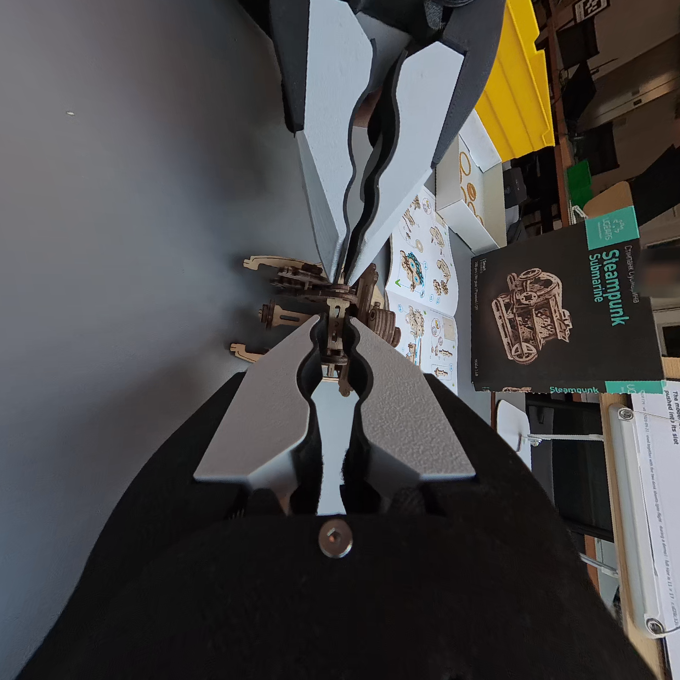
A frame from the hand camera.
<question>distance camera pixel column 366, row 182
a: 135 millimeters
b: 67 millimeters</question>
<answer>a: 135 millimeters</answer>
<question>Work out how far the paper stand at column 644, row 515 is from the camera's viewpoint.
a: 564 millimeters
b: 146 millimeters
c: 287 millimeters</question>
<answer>c: 287 millimeters</answer>
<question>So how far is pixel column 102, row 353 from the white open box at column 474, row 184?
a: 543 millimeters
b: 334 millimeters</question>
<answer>a: 543 millimeters</answer>
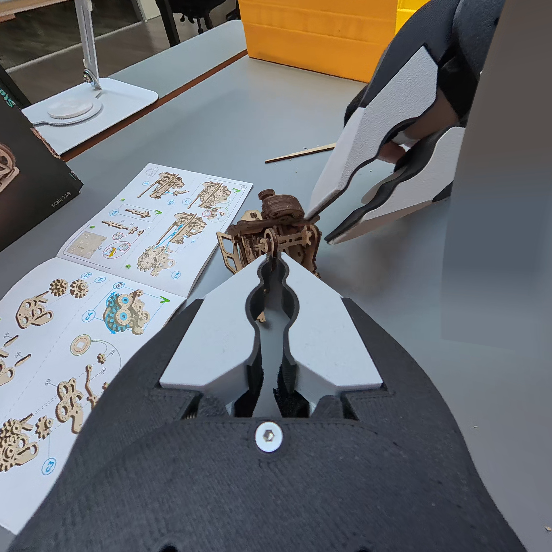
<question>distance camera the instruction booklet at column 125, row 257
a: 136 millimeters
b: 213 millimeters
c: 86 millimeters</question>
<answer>b: 213 millimeters</answer>
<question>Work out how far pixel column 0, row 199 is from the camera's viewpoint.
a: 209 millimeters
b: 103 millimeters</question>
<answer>a: 209 millimeters</answer>
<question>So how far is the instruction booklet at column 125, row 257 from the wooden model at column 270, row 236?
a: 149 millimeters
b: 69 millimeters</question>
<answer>a: 149 millimeters</answer>
